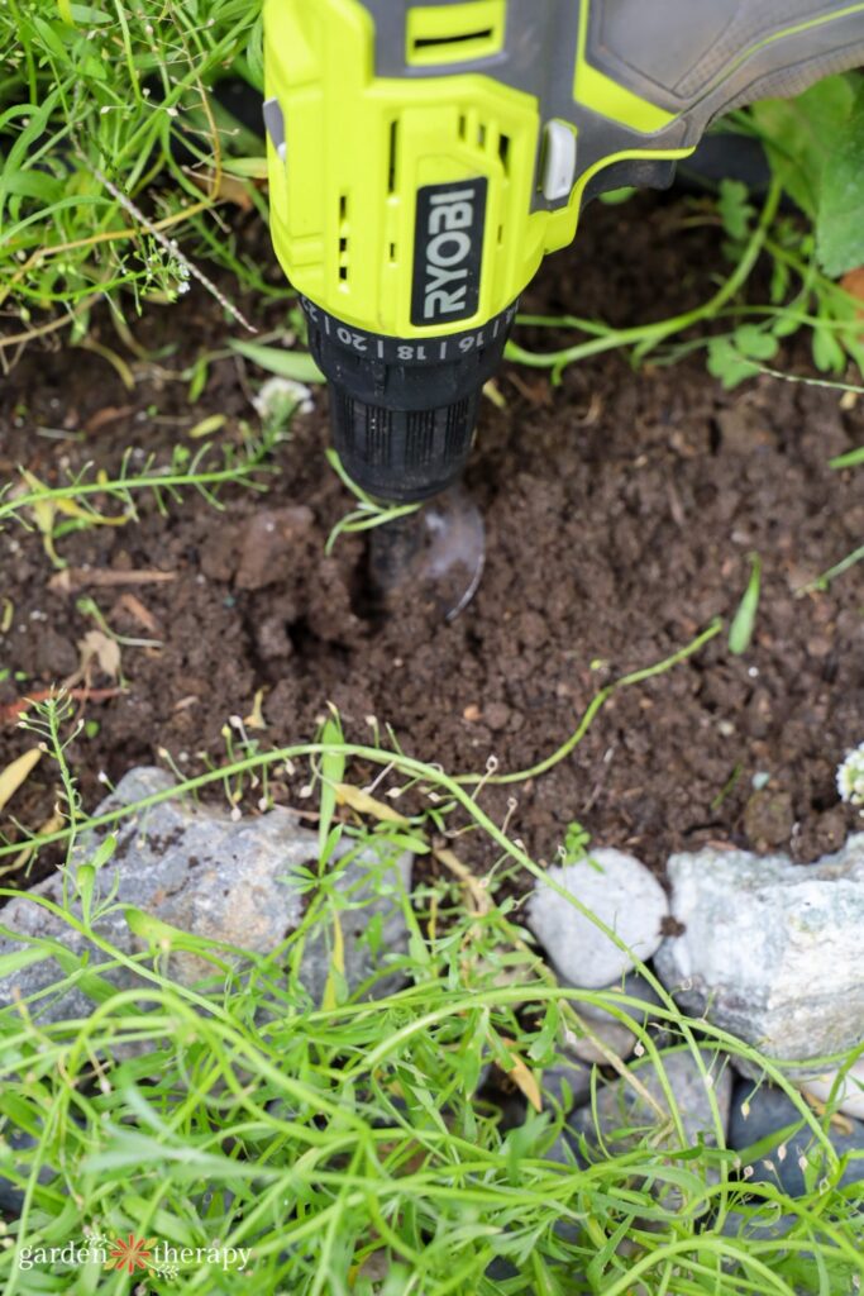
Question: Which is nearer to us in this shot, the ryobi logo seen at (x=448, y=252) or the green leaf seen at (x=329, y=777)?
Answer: The ryobi logo

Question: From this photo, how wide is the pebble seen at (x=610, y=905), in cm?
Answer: 5.2 centimeters

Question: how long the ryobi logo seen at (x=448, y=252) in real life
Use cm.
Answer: 4.4 centimeters

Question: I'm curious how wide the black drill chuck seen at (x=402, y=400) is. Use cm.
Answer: 5.6 centimeters

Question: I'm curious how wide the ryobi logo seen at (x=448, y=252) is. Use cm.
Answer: 2.1 centimeters

